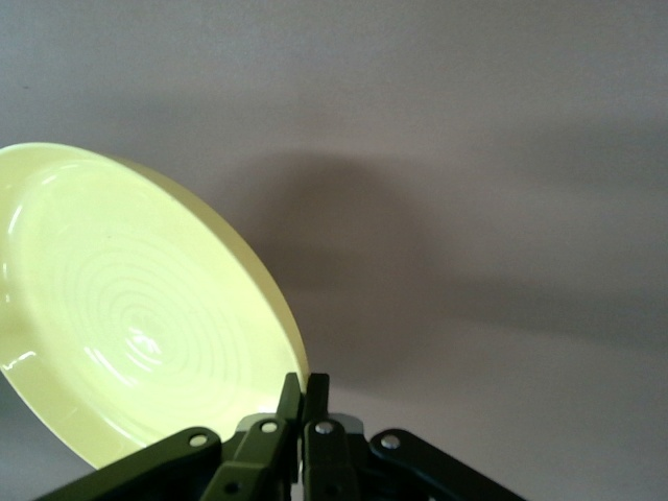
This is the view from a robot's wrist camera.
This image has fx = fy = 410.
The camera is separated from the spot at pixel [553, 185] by 23.2 centimetres.
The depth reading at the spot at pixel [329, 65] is 24.1 centimetres.
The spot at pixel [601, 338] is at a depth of 26.0 centimetres.
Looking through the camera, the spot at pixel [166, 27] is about 25.9 centimetres away.
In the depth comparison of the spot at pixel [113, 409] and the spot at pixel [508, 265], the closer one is the spot at pixel [113, 409].
